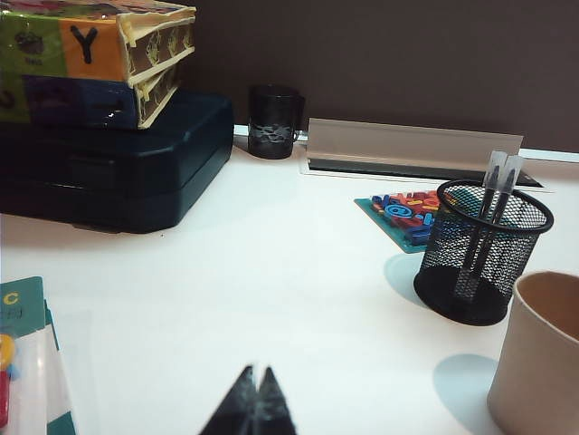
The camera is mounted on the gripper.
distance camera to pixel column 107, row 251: 39.5 cm
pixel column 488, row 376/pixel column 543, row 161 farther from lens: pixel column 543, row 161
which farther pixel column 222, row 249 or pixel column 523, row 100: pixel column 523, row 100
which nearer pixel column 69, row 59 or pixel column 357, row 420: pixel column 357, row 420
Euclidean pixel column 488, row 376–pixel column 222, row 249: 25.8 cm
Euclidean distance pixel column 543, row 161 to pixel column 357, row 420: 70.0 cm
